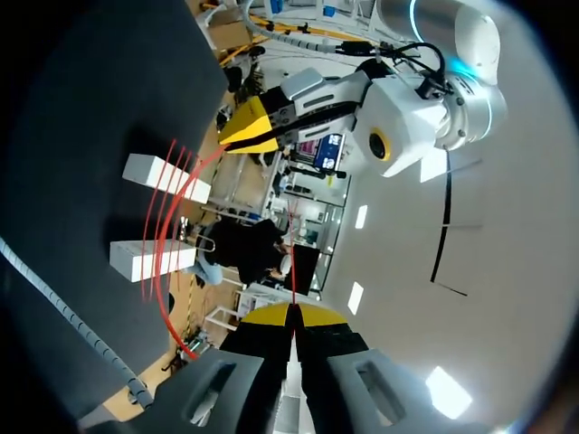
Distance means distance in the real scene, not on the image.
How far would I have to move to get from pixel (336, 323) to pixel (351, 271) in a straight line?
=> 4.74 m
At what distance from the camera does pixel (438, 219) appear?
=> 1.70 m
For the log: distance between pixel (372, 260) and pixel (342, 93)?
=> 3.70 m
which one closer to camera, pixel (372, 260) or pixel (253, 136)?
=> pixel (253, 136)
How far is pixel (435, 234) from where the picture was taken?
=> 1.70 m
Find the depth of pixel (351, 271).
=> 4.45 m
